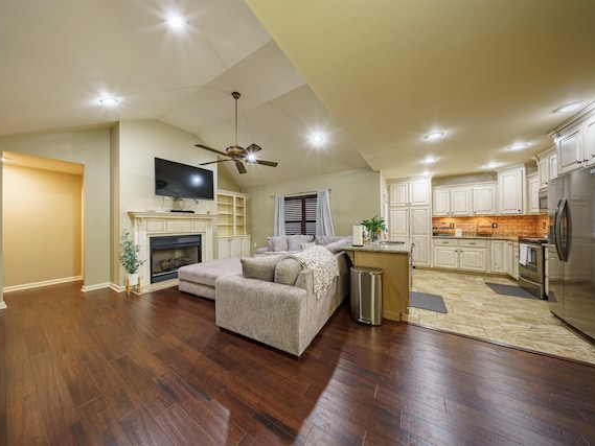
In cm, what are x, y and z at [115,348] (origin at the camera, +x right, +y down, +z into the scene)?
(-185, 127, 206)

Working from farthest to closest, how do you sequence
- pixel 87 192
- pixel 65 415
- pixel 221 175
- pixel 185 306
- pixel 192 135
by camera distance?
1. pixel 221 175
2. pixel 192 135
3. pixel 87 192
4. pixel 185 306
5. pixel 65 415

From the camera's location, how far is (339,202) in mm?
5692

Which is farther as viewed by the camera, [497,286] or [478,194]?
[478,194]

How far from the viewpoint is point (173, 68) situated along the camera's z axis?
2.69m

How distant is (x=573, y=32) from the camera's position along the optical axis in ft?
4.65

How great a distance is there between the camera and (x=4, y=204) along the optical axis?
145 inches

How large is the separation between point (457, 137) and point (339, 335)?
124 inches

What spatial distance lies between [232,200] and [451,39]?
6.32 metres

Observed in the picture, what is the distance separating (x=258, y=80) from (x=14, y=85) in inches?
107

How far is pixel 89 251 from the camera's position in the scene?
12.8ft

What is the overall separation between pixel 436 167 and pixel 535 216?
96.1 inches

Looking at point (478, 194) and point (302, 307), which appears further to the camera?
point (478, 194)

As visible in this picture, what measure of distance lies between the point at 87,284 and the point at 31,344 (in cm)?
207

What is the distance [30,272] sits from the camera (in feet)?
12.8

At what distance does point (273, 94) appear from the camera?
3642 mm

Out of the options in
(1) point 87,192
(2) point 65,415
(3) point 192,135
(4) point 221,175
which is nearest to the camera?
(2) point 65,415

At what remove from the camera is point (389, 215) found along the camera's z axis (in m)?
6.09

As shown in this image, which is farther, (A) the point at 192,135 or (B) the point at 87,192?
(A) the point at 192,135

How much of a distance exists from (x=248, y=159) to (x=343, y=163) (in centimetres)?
262

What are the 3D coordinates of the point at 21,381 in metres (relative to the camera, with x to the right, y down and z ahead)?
(-2.22, 1.27, 1.61)

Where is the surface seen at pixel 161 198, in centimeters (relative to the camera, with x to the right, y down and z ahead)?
(-296, -52, 446)

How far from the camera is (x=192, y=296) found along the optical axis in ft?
11.9
